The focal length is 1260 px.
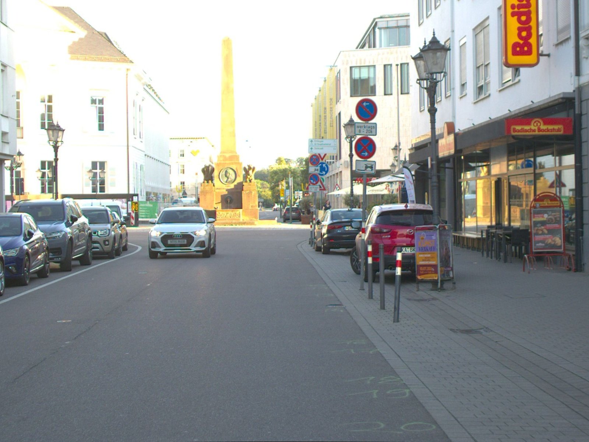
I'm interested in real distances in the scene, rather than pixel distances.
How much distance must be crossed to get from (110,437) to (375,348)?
566 cm

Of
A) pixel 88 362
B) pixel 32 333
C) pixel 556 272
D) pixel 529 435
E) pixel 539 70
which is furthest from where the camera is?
pixel 539 70

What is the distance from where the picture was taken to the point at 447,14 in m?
47.5

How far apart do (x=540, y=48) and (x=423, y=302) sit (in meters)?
10.6

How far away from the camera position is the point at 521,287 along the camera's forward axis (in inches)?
888

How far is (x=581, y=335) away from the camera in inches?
590

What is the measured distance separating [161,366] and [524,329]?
563cm

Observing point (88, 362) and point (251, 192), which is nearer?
point (88, 362)

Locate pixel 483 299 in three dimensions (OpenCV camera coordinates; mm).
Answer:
(3060, 1267, 20501)

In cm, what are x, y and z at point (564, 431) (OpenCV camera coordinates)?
(185, 144, 868)

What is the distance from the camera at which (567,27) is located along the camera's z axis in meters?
28.2

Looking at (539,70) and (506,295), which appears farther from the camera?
(539,70)

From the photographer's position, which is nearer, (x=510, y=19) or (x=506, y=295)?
(x=506, y=295)

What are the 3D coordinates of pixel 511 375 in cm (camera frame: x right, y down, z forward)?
(200, 142, 1167)

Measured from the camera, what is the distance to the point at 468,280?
25098 millimetres

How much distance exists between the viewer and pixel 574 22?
27658mm

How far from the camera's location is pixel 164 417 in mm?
9206

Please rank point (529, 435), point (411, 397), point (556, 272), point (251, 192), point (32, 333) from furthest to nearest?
point (251, 192) > point (556, 272) > point (32, 333) > point (411, 397) > point (529, 435)

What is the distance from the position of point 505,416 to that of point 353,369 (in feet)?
9.04

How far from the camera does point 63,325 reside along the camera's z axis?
1631cm

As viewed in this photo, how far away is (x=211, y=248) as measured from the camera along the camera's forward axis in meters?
36.0

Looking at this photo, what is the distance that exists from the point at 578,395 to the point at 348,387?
1.93 m

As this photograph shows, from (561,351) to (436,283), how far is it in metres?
11.0
